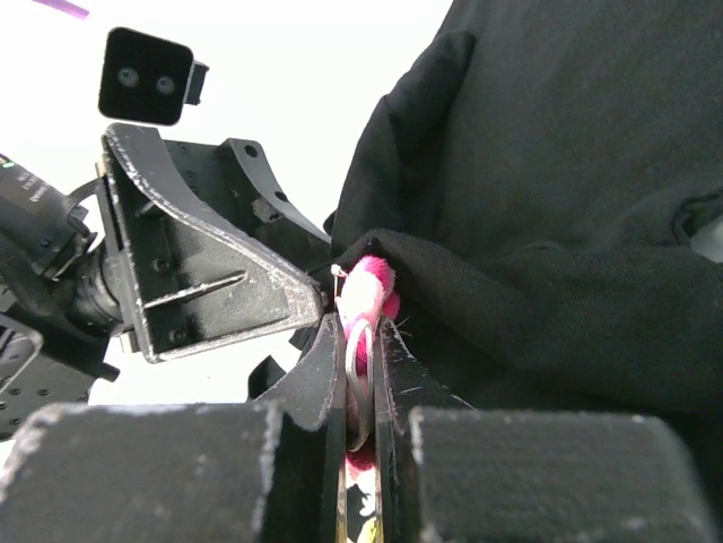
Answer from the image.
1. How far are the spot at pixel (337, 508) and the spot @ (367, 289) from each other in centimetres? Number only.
7.5
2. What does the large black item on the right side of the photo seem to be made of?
Soft woven or knit fabric
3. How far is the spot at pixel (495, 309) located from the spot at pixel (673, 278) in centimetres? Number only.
4.3
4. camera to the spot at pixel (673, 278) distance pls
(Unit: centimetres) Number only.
9.8
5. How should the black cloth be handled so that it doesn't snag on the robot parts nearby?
Move it slowly and keep its loose folds clear of the mechanical parts.
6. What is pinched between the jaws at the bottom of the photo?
A small, fuzzy pink item is held between the jaws.
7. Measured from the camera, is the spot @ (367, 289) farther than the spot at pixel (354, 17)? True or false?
false
